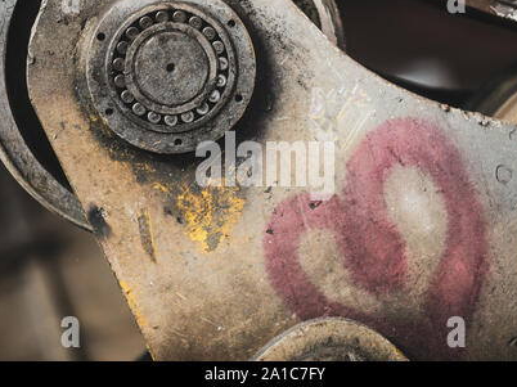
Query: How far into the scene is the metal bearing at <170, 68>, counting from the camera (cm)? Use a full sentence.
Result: The metal bearing at <170, 68> sits 103.0cm from the camera.
